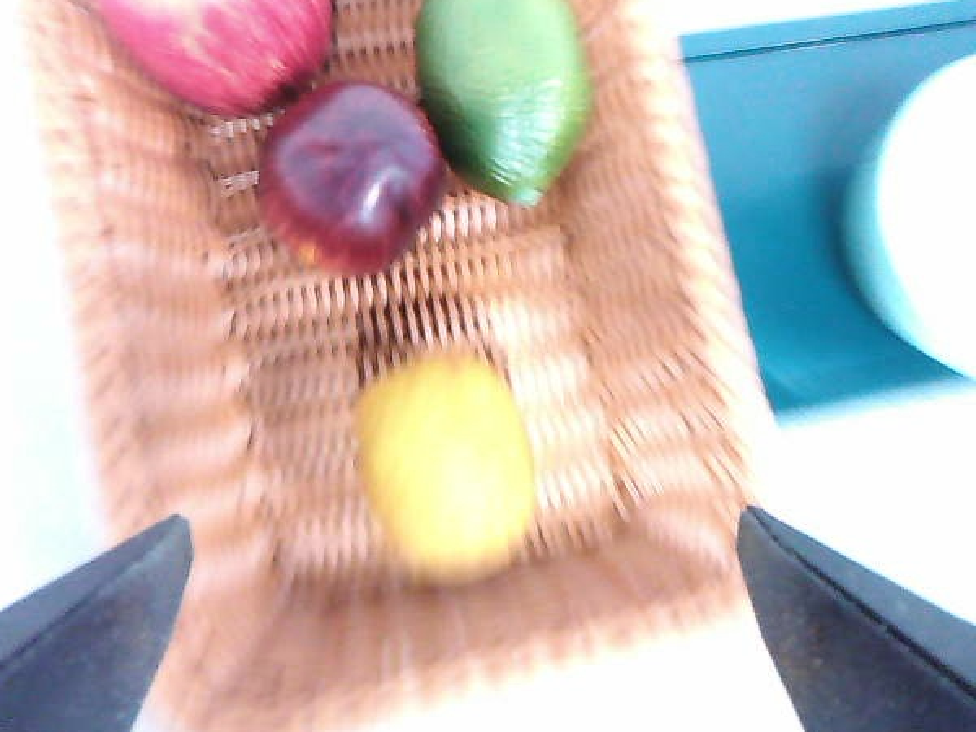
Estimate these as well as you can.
<question>Compute the lateral displacement of the basket at (653, 386) from the center of the fingertips. Round it.</question>
<answer>right 6 cm</answer>
<question>fingertip offset to the yellowish fruit at (505, 77) in gripper frame? Round it.</question>
<answer>right 1 cm, up 7 cm, forward 14 cm</answer>
<question>Is the basket at (653, 386) still farther away than 30 cm along the line the tool tip is pointing?</question>
<answer>no</answer>
